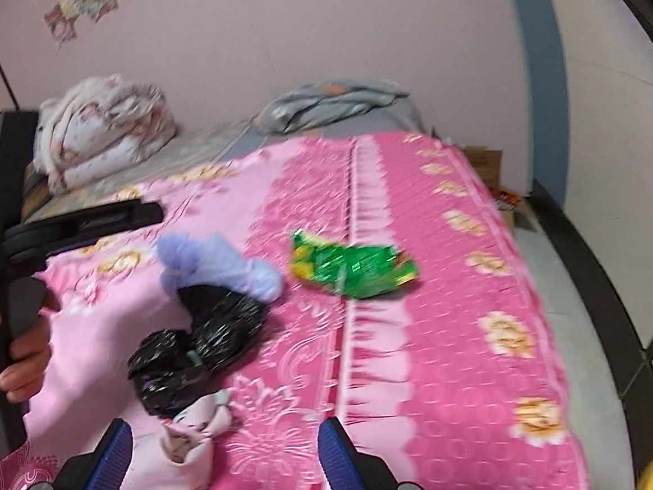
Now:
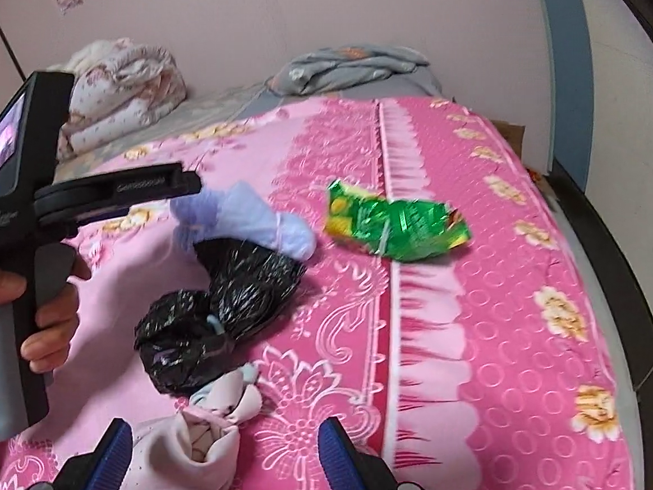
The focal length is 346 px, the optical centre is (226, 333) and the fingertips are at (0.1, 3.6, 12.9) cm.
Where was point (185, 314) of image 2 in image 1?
[169, 350]
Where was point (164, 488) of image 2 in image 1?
[152, 487]
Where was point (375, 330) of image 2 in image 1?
[330, 360]
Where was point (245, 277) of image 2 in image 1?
[219, 318]
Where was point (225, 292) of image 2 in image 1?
[203, 330]
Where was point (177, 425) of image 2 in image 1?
[161, 436]
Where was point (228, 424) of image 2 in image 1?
[202, 437]
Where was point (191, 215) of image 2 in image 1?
[176, 262]
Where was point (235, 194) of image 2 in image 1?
[212, 245]
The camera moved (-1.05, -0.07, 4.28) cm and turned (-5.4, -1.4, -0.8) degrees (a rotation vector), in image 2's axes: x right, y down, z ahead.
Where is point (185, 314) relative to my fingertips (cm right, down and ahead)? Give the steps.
In image 1: (169, 350)
Lens distortion: small
With the camera's turn undone = (169, 350) rotated by (5.4, 1.4, 0.8) degrees = (178, 317)
Disparity in x = 178 − 185 = -7 px, too small to triangulate
Depth by eye ≈ 18.8 cm
Right of the camera = (x − centre x) × depth / focal length = (185 − 226) × 18.8 / 346 = -2.2 cm
Down from the camera = (y − centre y) × depth / focal length = (314 − 333) × 18.8 / 346 = -1.0 cm
Offset = (right, down, depth) − fingertips = (-2.2, -1.0, 18.8) − (0.1, 3.6, 12.9) = (-2.3, -4.6, 5.9) cm
Would the fingertips close on that exact spot? no
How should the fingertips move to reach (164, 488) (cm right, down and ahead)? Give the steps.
In image 1: (152, 487)
Lens distortion: significant, but it mostly cancels in the depth
With the camera's turn undone = (152, 487) rotated by (5.4, 1.4, 0.8) degrees = (161, 448)
Disparity in y = 448 − 488 = -40 px
Pixels from centre = 448 − 333 = 115 px
Depth = (focal length × move down − pixels from centre × move ahead) / disparity = (346 × (-0.07) − 115 × 4.28) / (-40) = (-24.22 − 492.2) / (-40) = -516.42 / (-40) = 12.9 cm
Right of the camera ≈ -2.5 cm
Down from the camera ≈ 6.3 cm
Offset = (right, down, depth) − fingertips = (-2.5, 6.3, 12.9) − (0.1, 3.6, 12.9) = (-2.6, 2.7, 0.0) cm
Would the fingertips close on that exact spot? no
